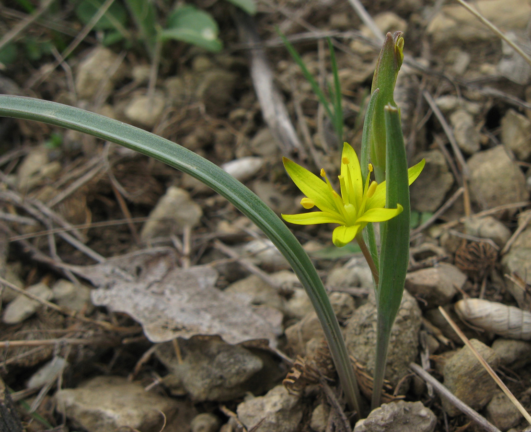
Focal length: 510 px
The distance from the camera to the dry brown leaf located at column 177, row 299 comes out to 11.4 cm.
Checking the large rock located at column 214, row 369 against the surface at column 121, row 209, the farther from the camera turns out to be the surface at column 121, row 209.
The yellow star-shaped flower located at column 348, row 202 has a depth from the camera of 8.2 cm.
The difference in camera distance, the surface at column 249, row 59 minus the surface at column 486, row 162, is 4.3 cm.
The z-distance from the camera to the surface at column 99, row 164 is 14.7 cm.
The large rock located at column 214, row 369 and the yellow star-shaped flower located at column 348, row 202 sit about 4.4 cm from each other.
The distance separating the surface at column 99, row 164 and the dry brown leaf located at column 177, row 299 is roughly 5.4 cm.
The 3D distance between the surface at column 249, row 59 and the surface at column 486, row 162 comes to 8.1 cm.
